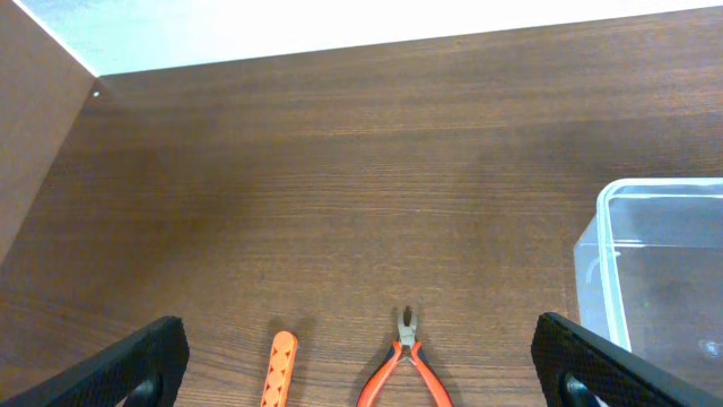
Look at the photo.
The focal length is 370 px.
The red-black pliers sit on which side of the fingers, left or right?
right
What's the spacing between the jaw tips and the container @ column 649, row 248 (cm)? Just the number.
33.4
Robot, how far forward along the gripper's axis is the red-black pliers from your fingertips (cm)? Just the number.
14.0
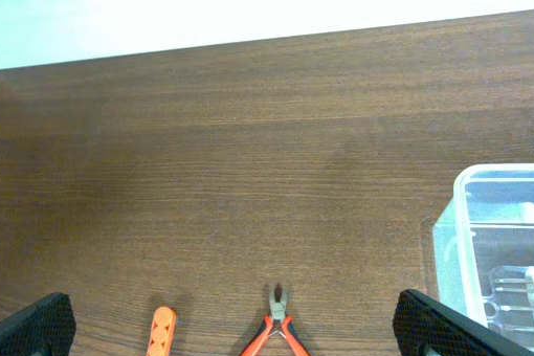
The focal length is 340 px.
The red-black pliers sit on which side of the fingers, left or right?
right
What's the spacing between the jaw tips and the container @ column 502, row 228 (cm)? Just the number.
33.3
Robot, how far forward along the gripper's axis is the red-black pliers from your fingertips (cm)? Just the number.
16.0
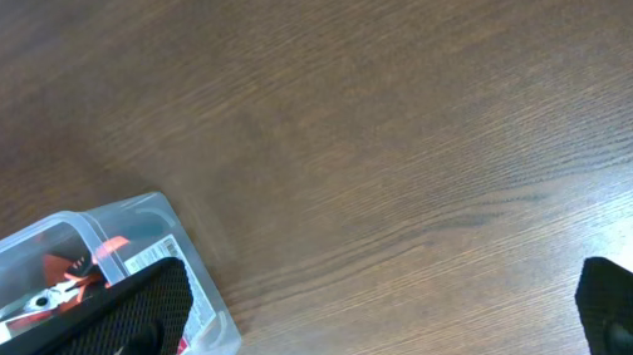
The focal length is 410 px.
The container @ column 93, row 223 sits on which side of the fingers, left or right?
left
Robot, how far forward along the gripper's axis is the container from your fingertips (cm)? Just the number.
14.6
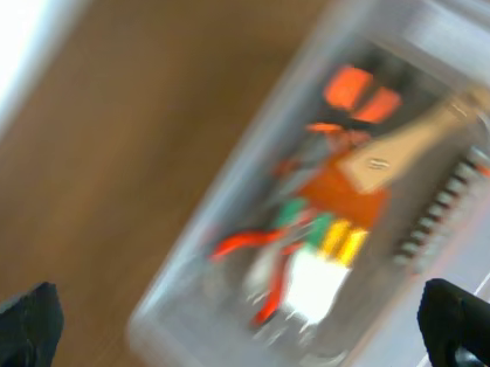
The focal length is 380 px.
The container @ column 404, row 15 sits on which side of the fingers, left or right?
right
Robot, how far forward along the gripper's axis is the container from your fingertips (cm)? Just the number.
24.5
